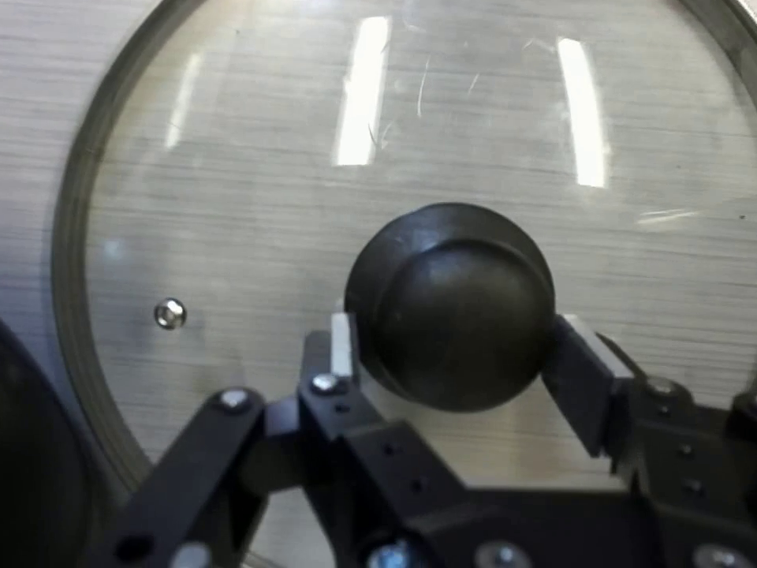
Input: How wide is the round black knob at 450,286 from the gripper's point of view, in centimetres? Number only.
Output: 5.6
